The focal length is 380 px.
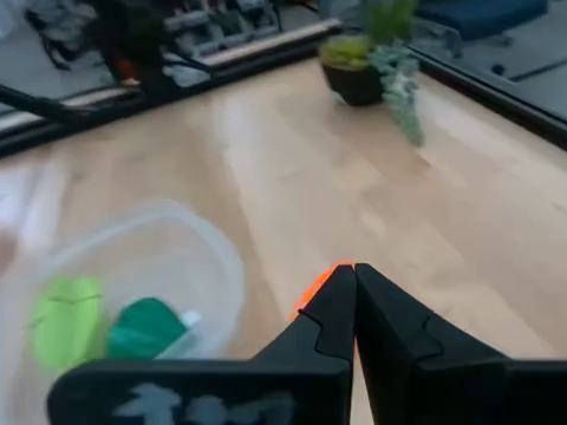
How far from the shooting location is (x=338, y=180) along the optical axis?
0.38m

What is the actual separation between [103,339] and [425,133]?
358mm

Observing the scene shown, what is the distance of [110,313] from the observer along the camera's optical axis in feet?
1.05

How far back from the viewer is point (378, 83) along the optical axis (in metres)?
0.45

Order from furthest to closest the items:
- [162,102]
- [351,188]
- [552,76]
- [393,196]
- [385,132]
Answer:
1. [552,76]
2. [162,102]
3. [385,132]
4. [351,188]
5. [393,196]

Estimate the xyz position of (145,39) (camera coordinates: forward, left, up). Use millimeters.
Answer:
(585, 204, 258)

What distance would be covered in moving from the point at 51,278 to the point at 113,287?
7.5 centimetres

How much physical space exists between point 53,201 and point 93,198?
0.06m

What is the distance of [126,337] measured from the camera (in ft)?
0.80

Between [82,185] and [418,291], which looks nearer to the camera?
[418,291]

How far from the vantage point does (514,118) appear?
15.29 inches

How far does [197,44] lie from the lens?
2130mm

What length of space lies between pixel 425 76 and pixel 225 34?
1.92 metres

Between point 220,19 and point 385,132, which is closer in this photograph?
point 385,132

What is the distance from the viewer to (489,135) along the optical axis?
1.242 ft

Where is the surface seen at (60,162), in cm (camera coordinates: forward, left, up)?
(55.7, 30.9, 7.0)

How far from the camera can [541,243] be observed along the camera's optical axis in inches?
10.51

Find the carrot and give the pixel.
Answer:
(319,283)
